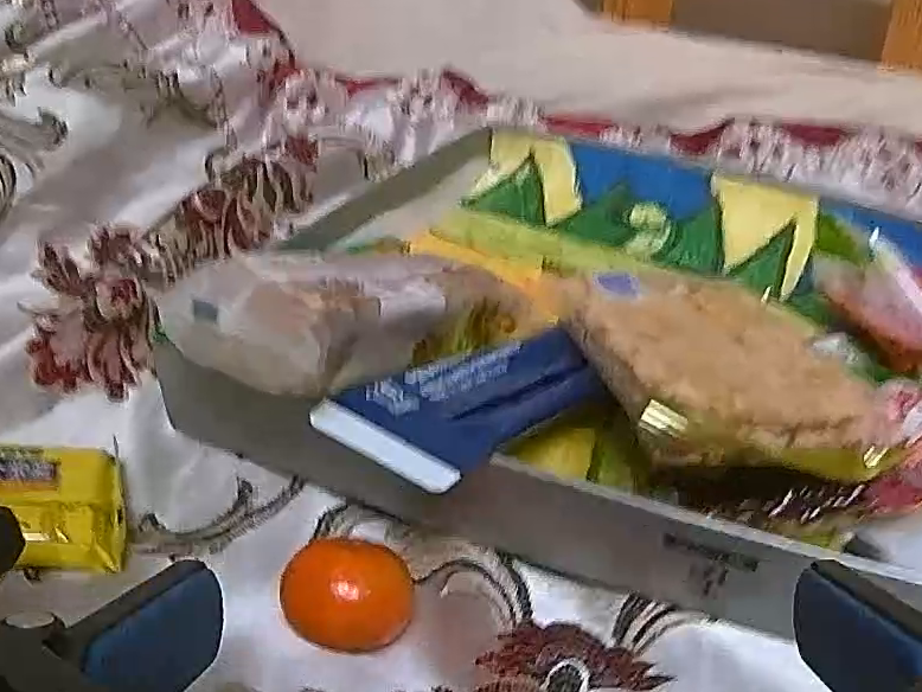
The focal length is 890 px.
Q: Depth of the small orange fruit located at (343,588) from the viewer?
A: In camera coordinates, the small orange fruit located at (343,588) has a depth of 20.9 cm.
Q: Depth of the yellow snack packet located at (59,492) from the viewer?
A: In camera coordinates, the yellow snack packet located at (59,492) has a depth of 22.7 cm.
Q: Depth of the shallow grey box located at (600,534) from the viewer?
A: In camera coordinates, the shallow grey box located at (600,534) has a depth of 21.6 cm.
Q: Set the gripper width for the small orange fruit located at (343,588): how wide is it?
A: The width of the small orange fruit located at (343,588) is 3.4 cm.
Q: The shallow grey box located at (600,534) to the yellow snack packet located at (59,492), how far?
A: A straight line from the shallow grey box located at (600,534) to the yellow snack packet located at (59,492) would be 15.1 cm long.
